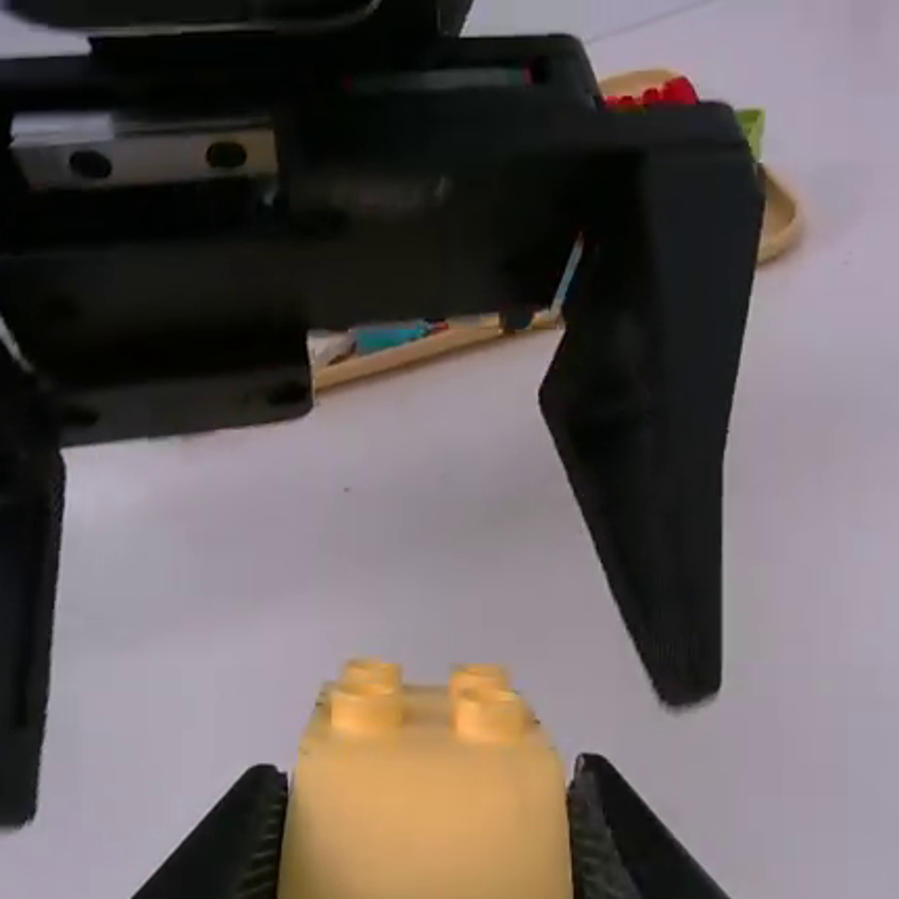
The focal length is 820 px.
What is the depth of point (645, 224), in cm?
11.4
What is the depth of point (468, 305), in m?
0.147
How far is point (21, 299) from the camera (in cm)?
12.8
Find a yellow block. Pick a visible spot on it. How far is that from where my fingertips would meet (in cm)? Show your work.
Where the fingertips would meet: pixel (423, 806), depth ≈ 9.5 cm
Yellow block: pixel (426, 820), depth ≈ 8.7 cm
Ahead = object depth − fingertip depth = 8.7 − 9.5 = -0.8 cm
Right of the fingertips ≈ 0.0 cm
Down from the fingertips ≈ -0.1 cm
Distance = √(ahead² + right² + down²) = √((-0.8)² + 0.0² + (-0.1)²) = 0.8 cm
